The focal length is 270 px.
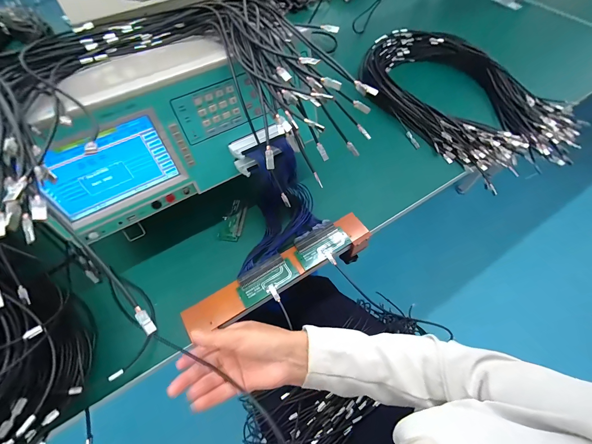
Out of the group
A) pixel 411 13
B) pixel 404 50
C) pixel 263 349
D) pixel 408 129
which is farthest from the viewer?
pixel 411 13

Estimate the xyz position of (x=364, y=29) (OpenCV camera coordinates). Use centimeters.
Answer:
(22.3, -62.3, 87.6)

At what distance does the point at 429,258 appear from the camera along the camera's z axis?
52.47 inches

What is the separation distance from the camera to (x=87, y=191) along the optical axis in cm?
35.6

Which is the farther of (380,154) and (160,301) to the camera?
(380,154)

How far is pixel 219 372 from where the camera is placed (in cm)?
31.1

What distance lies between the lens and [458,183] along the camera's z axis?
44.61 inches

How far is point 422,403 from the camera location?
0.311 meters

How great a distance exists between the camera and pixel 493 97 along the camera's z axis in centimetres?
67.0

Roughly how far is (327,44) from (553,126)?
0.626 metres

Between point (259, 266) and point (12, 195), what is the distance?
306mm

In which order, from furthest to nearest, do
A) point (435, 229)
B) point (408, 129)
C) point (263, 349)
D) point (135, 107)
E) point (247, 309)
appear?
1. point (435, 229)
2. point (408, 129)
3. point (247, 309)
4. point (135, 107)
5. point (263, 349)

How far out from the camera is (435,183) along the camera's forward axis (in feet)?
2.061

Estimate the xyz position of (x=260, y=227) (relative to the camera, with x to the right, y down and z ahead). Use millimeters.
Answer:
(-65, 11, 498)

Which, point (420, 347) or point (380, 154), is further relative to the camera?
point (380, 154)

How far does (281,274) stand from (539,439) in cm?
32.9

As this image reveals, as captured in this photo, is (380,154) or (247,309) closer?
(247,309)

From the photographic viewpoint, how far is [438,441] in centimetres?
21.6

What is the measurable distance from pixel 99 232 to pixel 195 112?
0.223 m

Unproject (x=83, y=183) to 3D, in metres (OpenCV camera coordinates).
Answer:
(-0.274, -0.049, 0.349)

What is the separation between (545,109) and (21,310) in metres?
1.032

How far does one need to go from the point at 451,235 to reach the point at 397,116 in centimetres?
85.6

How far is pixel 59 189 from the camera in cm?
33.7
